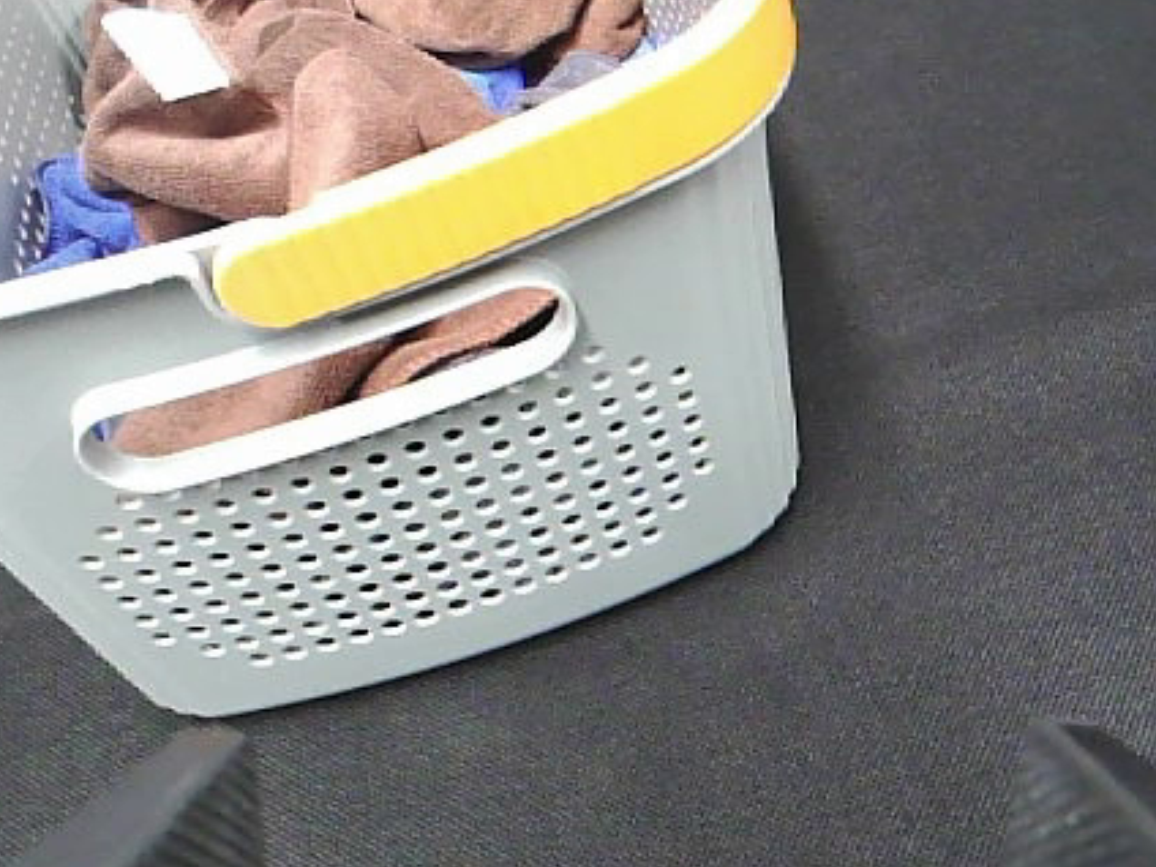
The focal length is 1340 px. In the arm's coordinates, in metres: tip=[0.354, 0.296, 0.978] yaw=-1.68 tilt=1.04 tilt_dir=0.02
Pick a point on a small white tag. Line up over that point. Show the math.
Small white tag: at (167, 53)
Spot straight below the gripper: below the picture
Error right in the picture ≈ -0.156 m
Error up in the picture ≈ 0.290 m
Picture right, in the arm's axes = (cos(yaw), sin(yaw)) = (cos(-1.68), sin(-1.68)) = (-0.109, -0.994)
Picture up, in the arm's axes = (-sin(yaw), cos(yaw)) = (0.994, -0.109)
Move = error right × picture right + error up × picture up = -0.156 × (-0.109, -0.994) + 0.290 × (0.994, -0.109) = (0.305, 0.123) m
New position = tip + move = (0.354, 0.296) + (0.305, 0.123) = (0.659, 0.419) m
Distance to move = √(0.305² + 0.123²) = 0.329 m
Lined up before the move (within 0.02 m)? 0.329 ≥ 0.02, so no
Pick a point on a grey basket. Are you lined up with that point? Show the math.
Grey basket: at (443, 533)
Spot straight below the gripper: below the picture
Error right in the picture ≈ -0.088 m
Error up in the picture ≈ 0.169 m
Picture right, in the arm's axes = (cos(yaw), sin(yaw)) = (cos(-1.68), sin(-1.68)) = (-0.109, -0.994)
Picture up, in the arm's axes = (-sin(yaw), cos(yaw)) = (0.994, -0.109)
Move = error right × picture right + error up × picture up = -0.088 × (-0.109, -0.994) + 0.169 × (0.994, -0.109) = (0.178, 0.069) m
New position = tip + move = (0.354, 0.296) + (0.178, 0.069) = (0.532, 0.365) m
Distance to move = √(0.178² + 0.069²) = 0.191 m
Lined up (within 0.02 m)? 0.191 ≥ 0.02, so no
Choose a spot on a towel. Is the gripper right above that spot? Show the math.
Towel: at (279, 113)
Spot straight below the gripper: below the picture
Error right in the picture ≈ -0.142 m
Error up in the picture ≈ 0.313 m
Picture right, in the arm's axes = (cos(yaw), sin(yaw)) = (cos(-1.68), sin(-1.68)) = (-0.109, -0.994)
Picture up, in the arm's axes = (-sin(yaw), cos(yaw)) = (0.994, -0.109)
Move = error right × picture right + error up × picture up = -0.142 × (-0.109, -0.994) + 0.313 × (0.994, -0.109) = (0.327, 0.107) m
New position = tip + move = (0.354, 0.296) + (0.327, 0.107) = (0.681, 0.403) m
Distance to move = √(0.327² + 0.107²) = 0.344 m
Lined up (within 0.02 m)? 0.344 ≥ 0.02, so no
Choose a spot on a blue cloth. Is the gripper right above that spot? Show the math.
Blue cloth: at (74, 216)
Spot straight below the gripper: below the picture
Error right in the picture ≈ -0.238 m
Error up in the picture ≈ 0.326 m
Picture right, in the arm's axes = (cos(yaw), sin(yaw)) = (cos(-1.68), sin(-1.68)) = (-0.109, -0.994)
Picture up, in the arm's axes = (-sin(yaw), cos(yaw)) = (0.994, -0.109)
Move = error right × picture right + error up × picture up = -0.238 × (-0.109, -0.994) + 0.326 × (0.994, -0.109) = (0.350, 0.201) m
New position = tip + move = (0.354, 0.296) + (0.350, 0.201) = (0.704, 0.497) m
Distance to move = √(0.350² + 0.201²) = 0.404 m
Lined up (within 0.02 m)? 0.404 ≥ 0.02, so no
